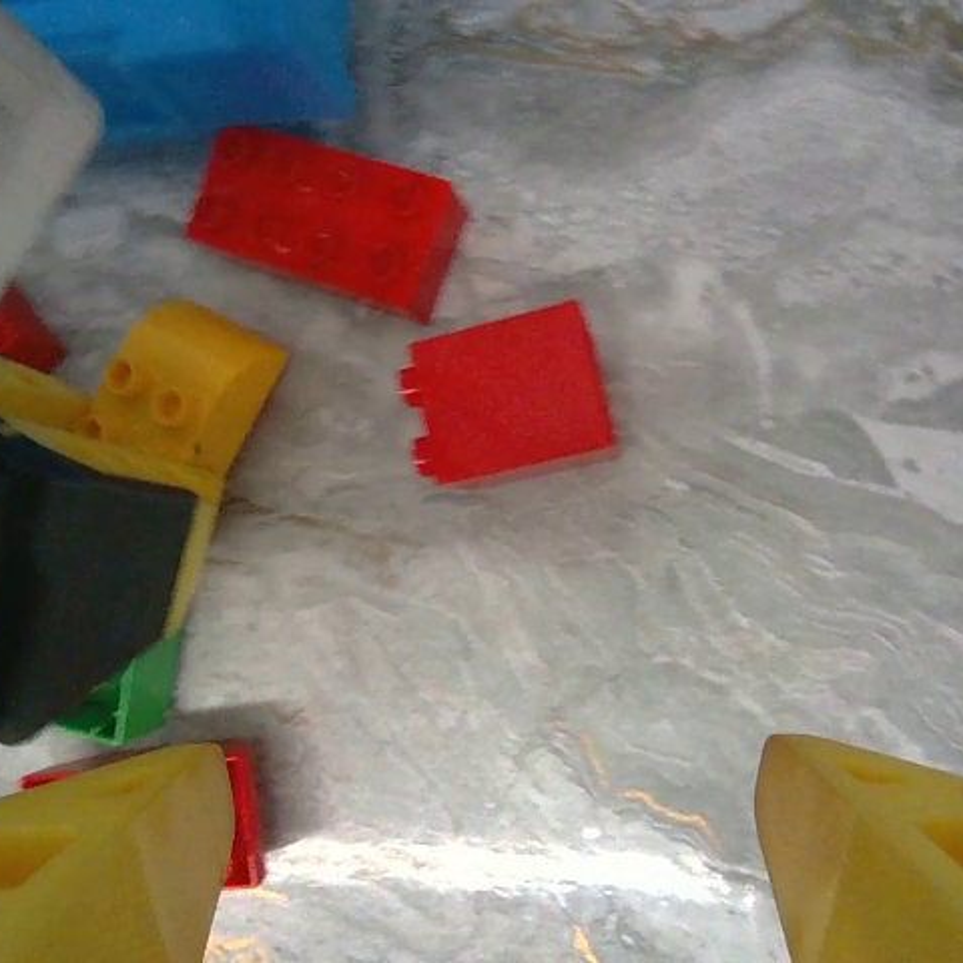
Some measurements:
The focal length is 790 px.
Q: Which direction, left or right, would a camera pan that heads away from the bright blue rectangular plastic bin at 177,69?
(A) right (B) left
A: A
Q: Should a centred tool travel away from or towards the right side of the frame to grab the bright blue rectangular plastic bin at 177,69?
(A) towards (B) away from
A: B
